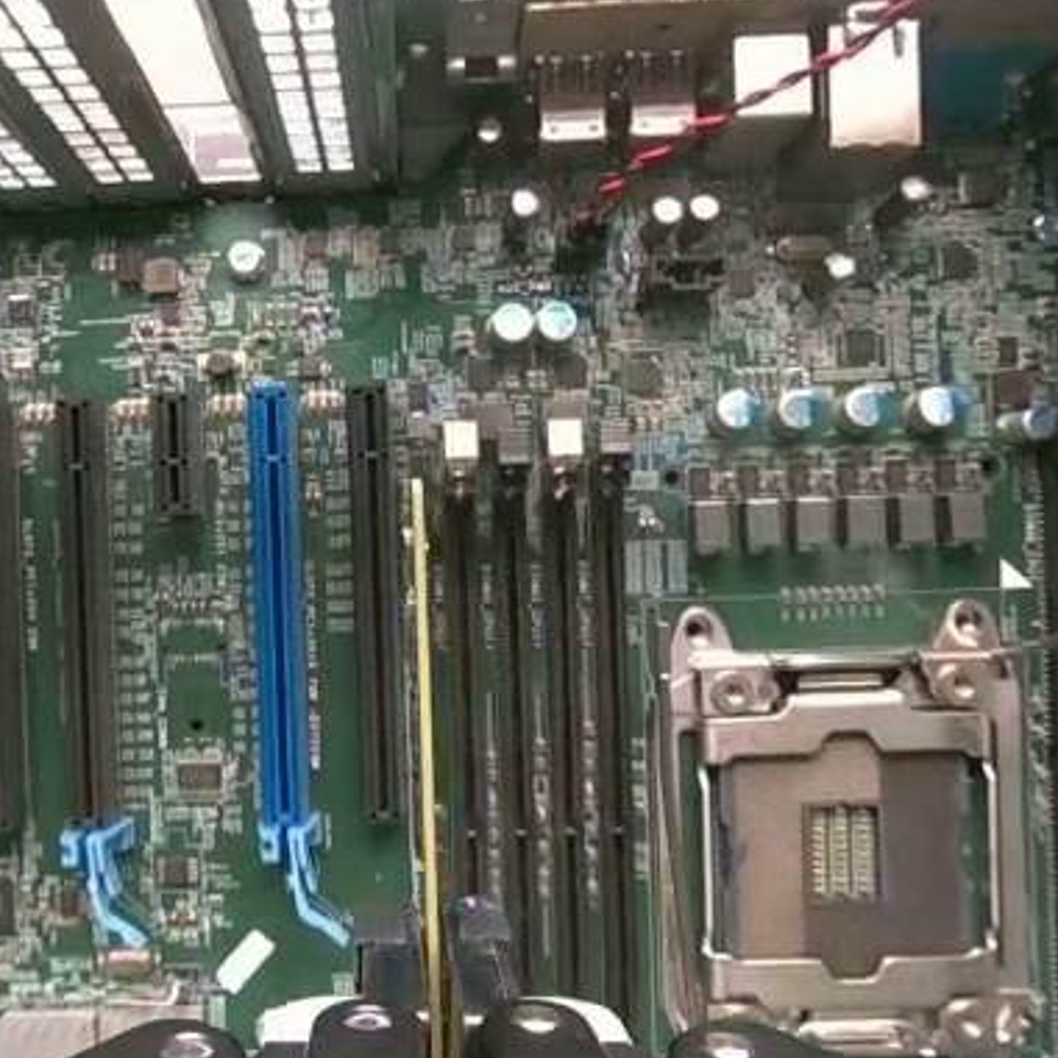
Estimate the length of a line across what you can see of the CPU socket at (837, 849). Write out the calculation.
True span ≈ 7.6 cm
Opposite edges: (657, 855), (1024, 843)
Apparent span = √((1024 − 657)² + (855 − 843)²) = 367 px
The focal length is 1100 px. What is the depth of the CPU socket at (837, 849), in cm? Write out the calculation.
Distance = focal length × true span ÷ apparent span = 1100 × 7.6 ÷ 367 = 22.8 cm
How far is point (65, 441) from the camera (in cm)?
22.7
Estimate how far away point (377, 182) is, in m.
0.229
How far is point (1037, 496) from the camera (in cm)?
22.8
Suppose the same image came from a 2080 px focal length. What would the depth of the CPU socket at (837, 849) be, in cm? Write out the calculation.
Distance = focal length × true span ÷ apparent span = 2080 × 7.6 ÷ 367 = 43.1 cm
